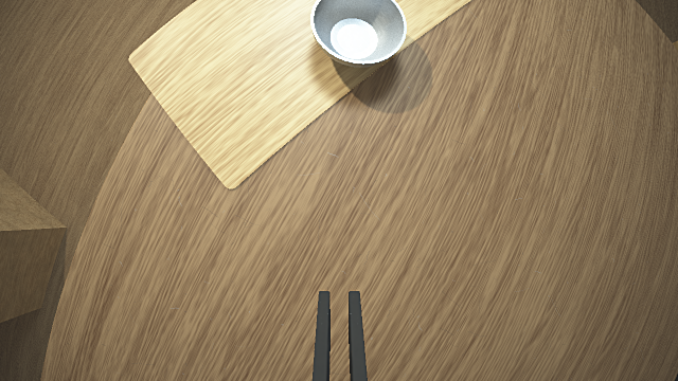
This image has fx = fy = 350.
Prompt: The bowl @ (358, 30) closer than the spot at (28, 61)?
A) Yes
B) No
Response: A)

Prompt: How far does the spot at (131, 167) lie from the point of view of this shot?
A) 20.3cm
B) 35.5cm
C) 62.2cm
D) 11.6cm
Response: B)

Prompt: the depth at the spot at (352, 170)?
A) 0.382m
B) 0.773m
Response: A)

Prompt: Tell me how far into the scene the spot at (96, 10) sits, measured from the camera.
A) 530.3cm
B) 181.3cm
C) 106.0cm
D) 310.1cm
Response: C)

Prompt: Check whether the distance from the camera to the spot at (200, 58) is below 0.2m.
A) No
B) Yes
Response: A)

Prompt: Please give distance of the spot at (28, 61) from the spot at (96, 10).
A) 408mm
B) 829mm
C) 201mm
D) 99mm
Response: A)

